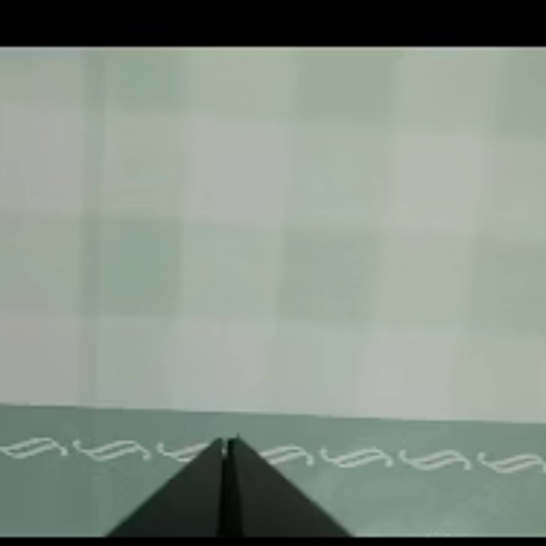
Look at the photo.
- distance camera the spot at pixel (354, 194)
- Roughly 309 millimetres.
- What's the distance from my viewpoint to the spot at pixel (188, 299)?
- Roughly 306 millimetres.
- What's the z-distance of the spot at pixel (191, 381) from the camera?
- Roughly 313 millimetres.
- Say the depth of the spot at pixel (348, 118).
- Roughly 302 millimetres.
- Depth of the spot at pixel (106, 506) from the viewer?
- Roughly 318 millimetres.
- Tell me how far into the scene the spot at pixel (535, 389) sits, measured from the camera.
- Roughly 338 millimetres.
